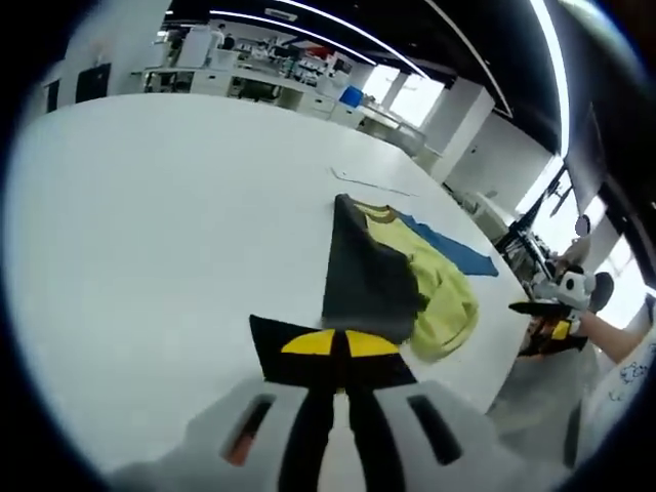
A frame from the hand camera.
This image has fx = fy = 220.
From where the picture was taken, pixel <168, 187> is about 25.2cm away.
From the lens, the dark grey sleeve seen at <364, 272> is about 29.2cm away.
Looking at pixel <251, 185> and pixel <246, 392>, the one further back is pixel <251, 185>.
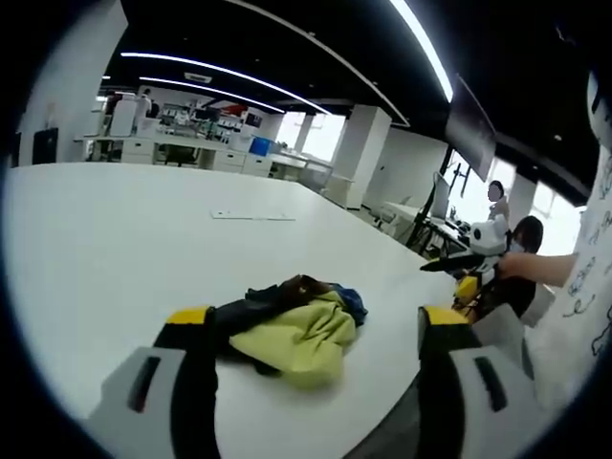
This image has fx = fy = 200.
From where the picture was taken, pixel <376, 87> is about 312.8cm away.
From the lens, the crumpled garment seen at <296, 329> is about 22.3cm away.
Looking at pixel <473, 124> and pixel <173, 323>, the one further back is pixel <473, 124>.
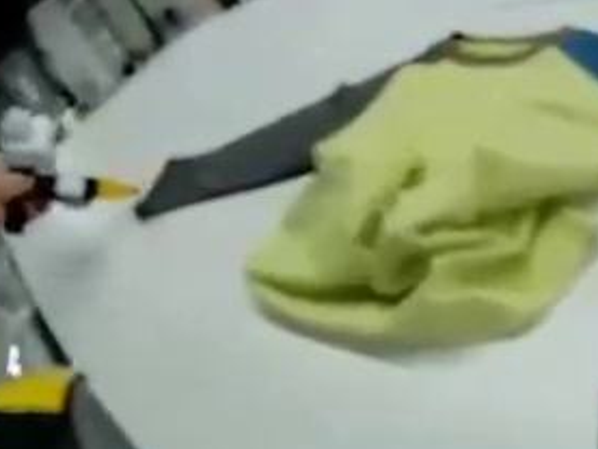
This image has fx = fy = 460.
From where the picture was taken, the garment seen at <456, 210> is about 22.3cm away.
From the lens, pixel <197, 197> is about 50.2cm away.
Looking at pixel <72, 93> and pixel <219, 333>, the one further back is pixel <72, 93>.
